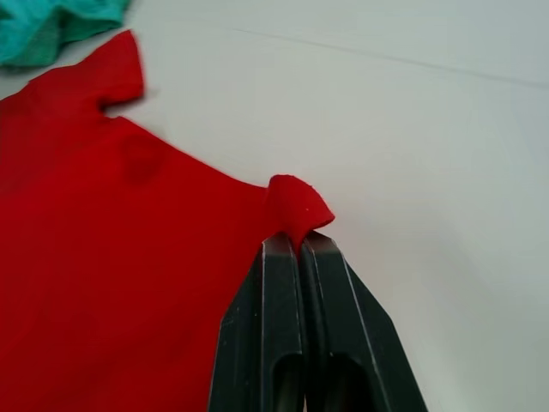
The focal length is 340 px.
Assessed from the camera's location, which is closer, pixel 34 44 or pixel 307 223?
pixel 307 223

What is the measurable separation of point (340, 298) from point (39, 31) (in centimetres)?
42.2

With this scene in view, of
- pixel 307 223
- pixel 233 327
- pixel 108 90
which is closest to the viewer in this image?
pixel 233 327

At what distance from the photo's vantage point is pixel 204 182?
0.200m

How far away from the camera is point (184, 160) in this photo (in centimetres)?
21.6

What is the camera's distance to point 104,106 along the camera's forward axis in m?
0.275

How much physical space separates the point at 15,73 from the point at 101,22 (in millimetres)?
114

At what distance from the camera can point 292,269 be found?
69mm

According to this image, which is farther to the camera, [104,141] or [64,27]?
[64,27]

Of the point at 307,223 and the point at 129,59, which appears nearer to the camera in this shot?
the point at 307,223

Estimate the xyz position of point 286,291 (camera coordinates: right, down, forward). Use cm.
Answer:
(0.2, 1.6, 6.4)

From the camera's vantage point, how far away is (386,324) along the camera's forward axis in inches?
2.40

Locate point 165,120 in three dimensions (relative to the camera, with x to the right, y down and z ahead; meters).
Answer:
(-0.081, -0.063, 0.252)

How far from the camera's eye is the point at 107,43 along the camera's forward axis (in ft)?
1.079

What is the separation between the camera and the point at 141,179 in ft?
0.705

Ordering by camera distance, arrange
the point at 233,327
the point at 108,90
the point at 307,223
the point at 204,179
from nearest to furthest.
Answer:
the point at 233,327 → the point at 307,223 → the point at 204,179 → the point at 108,90

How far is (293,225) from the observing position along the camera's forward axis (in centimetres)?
8.8

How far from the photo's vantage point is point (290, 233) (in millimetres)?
85

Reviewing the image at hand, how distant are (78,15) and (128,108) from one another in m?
0.158

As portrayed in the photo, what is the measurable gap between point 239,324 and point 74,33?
16.71 inches

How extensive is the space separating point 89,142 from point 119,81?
2.85 inches

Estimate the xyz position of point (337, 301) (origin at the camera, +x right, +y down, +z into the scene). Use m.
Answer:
(0.012, 0.018, 0.062)
